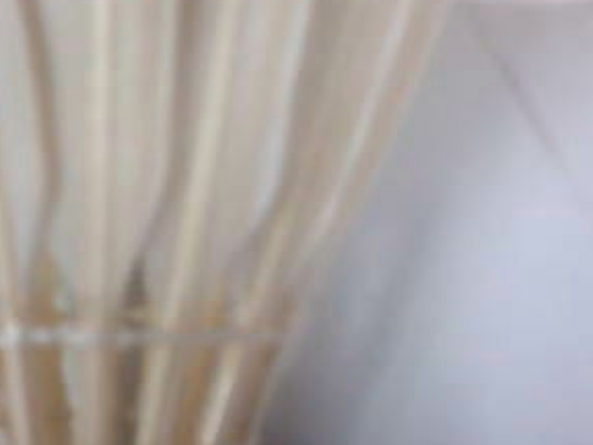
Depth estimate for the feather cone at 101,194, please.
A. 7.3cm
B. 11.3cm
A
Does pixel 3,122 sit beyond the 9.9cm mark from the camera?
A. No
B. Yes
A
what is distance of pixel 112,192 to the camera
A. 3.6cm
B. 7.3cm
B
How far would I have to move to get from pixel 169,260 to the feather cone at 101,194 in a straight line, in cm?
0.8cm
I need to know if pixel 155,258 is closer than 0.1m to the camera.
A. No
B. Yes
B
